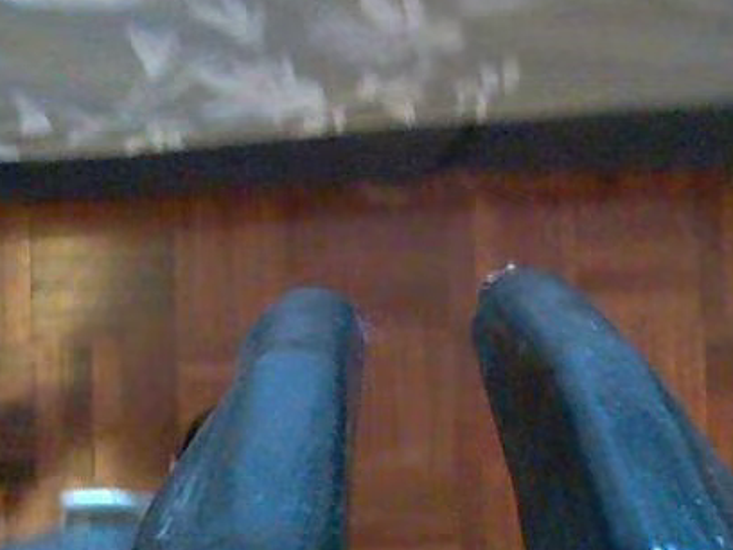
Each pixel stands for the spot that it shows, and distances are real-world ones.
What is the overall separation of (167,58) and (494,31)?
0.162m

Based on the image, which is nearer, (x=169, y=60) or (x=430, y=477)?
(x=169, y=60)

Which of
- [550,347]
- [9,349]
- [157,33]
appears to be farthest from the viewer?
[9,349]

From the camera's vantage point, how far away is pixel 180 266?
2.246 ft

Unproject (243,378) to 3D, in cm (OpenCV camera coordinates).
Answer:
(-1.2, 1.0, 7.1)

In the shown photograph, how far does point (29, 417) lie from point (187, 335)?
0.522ft

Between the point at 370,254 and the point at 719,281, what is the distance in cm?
36.0

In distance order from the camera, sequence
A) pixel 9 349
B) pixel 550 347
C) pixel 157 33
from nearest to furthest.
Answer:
pixel 550 347 → pixel 157 33 → pixel 9 349

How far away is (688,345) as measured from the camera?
28.12 inches

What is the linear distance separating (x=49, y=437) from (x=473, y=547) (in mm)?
409

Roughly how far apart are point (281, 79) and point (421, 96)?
0.090 meters

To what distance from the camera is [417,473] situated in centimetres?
69.1

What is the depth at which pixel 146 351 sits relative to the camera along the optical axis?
0.687 meters

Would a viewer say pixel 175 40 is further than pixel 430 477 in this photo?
No

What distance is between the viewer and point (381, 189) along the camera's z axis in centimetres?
68.7

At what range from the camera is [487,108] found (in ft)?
1.526

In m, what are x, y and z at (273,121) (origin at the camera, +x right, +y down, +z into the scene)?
(-0.057, -0.095, 0.448)

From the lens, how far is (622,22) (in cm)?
35.9

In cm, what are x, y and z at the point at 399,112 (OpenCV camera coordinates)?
(2.1, -10.3, 45.6)

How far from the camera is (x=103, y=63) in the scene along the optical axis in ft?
1.128

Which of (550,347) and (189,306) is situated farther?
(189,306)

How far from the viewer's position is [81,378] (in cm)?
68.5

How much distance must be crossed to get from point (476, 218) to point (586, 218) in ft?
0.358
